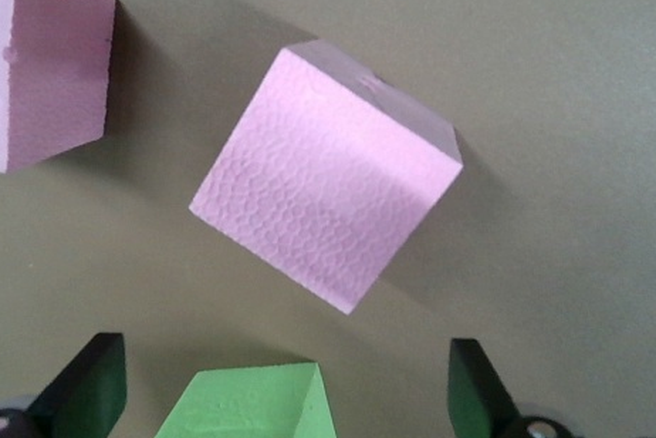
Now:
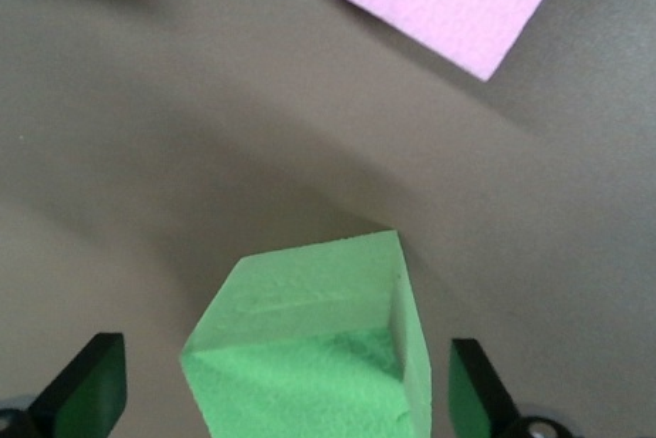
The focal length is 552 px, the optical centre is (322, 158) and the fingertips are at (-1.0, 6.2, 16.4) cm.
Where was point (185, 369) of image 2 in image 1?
out of view
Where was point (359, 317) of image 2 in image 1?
out of view
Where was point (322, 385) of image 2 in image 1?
out of view
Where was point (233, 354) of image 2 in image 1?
out of view
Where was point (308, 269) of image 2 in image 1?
[245, 393]
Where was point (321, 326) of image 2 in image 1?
out of view
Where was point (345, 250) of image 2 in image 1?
[275, 378]
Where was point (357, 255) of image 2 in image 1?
[283, 384]
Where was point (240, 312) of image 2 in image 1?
[187, 430]
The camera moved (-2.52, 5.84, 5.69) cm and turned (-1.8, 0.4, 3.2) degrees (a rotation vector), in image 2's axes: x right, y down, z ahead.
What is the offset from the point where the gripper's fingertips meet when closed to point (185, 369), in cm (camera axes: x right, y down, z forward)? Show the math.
In image 1: out of view, so can't triangulate
Depth ≈ 15.2 cm
Right of the camera = (x - centre x) * depth / focal length = (185 - 322) * 15.2 / 552 = -3.8 cm
Down from the camera = (y - centre y) * depth / focal length = (369 - 158) * 15.2 / 552 = 5.8 cm
From the fingertips = (right, down, depth) - fingertips = (-3.8, 5.8, 15.2) - (-1.0, 6.2, 16.4) = (-2.8, -0.4, -1.2) cm
Is that point where the fingertips would close? maybe
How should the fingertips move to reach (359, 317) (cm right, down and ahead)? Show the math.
In image 1: out of view, so can't triangulate
Depth ≈ 14.7 cm
Right of the camera = (x - centre x) * depth / focal length = (359 - 322) * 14.7 / 552 = 1.0 cm
Down from the camera = (y - centre y) * depth / focal length = (317 - 158) * 14.7 / 552 = 4.2 cm
From the fingertips = (right, down, depth) - fingertips = (1.0, 4.2, 14.7) - (-1.0, 6.2, 16.4) = (2.0, -2.0, -1.7) cm
Is that point where the fingertips would close? no
